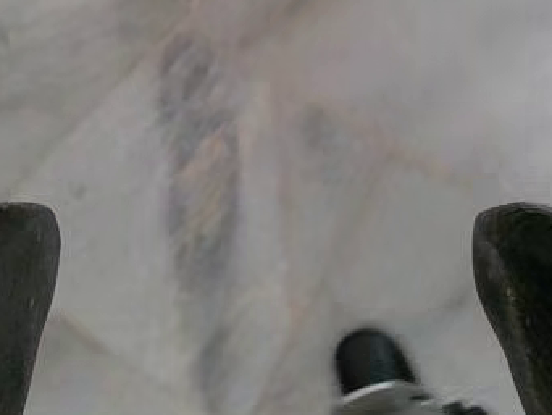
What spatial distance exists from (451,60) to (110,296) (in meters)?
0.417

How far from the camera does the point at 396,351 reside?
2.089 feet

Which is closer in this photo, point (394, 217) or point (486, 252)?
point (486, 252)

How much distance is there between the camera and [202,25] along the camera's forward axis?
67.8 cm

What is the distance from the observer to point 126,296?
2.221 ft

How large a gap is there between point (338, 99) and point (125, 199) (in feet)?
0.796

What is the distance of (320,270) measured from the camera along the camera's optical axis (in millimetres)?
654

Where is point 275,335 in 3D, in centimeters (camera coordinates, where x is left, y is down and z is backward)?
(0.2, 12.6, -65.8)

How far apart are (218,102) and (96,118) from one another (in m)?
0.135

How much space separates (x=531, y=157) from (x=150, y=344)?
0.416 metres

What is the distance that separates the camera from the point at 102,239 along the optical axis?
2.238ft

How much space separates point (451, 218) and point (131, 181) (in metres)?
0.322

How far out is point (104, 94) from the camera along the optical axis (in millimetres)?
689

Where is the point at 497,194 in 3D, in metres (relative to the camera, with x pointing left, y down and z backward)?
(-0.208, -0.013, -0.639)

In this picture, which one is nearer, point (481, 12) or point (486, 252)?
point (486, 252)

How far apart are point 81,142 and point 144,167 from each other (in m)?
0.077

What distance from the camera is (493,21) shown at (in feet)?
2.124

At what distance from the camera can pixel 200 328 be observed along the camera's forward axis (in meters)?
0.667

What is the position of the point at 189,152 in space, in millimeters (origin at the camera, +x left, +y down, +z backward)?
(90, -57, -674)

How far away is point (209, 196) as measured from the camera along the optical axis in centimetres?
67.0
